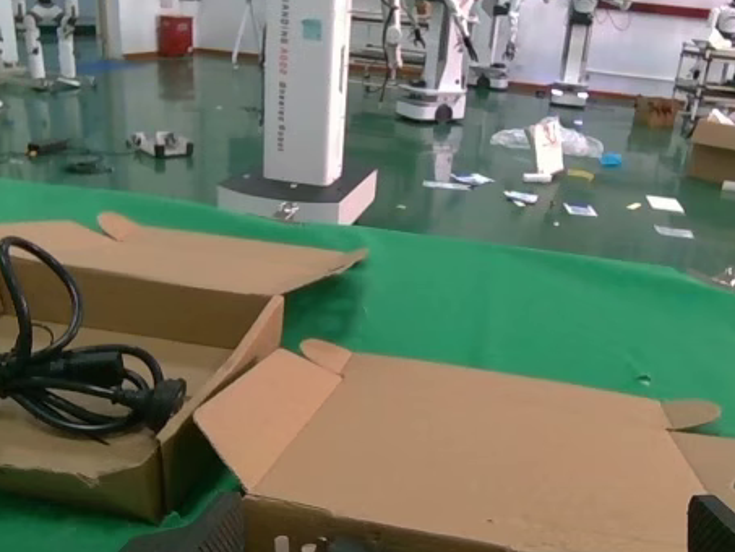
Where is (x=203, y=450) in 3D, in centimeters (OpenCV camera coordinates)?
(-9.4, 10.0, 37.9)

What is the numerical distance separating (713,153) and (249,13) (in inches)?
194.04

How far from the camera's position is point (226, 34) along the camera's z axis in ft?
23.120

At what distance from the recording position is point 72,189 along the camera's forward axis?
0.849 m

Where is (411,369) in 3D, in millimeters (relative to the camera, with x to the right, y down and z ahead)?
(34, 72, 494)

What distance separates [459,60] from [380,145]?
1426 mm

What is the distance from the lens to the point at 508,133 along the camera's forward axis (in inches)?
198.16

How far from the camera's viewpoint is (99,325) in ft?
1.747

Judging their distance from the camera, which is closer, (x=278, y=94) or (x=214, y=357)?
(x=214, y=357)

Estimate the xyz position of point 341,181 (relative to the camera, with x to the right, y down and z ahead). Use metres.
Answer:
(-0.109, -0.410, 2.744)

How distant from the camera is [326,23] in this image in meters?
2.406

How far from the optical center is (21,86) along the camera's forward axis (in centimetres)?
548.2

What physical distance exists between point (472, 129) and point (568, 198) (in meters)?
1.871

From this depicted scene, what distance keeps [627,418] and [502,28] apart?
688.4cm

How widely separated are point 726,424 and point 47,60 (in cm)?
628.5

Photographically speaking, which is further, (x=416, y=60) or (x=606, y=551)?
(x=416, y=60)

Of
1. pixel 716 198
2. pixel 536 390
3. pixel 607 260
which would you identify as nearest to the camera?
pixel 536 390

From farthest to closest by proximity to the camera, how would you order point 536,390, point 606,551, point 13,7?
point 13,7
point 536,390
point 606,551

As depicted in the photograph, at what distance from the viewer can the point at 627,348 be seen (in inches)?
21.95

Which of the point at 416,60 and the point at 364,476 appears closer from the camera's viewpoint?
the point at 364,476

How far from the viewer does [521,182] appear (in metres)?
3.977

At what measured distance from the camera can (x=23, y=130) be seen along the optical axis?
170.08 inches
